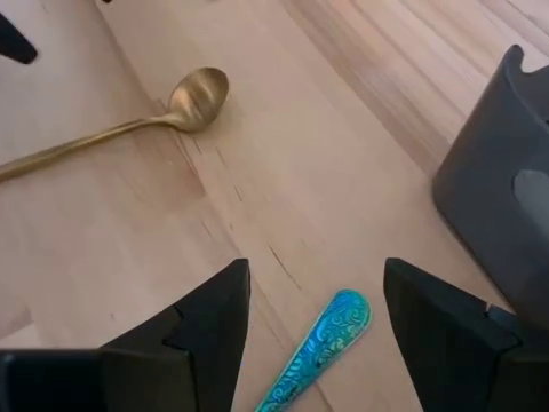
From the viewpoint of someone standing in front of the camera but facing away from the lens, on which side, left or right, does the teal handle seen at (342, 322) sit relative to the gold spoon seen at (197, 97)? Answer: Right
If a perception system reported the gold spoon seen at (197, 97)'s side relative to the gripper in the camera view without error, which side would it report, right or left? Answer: Left
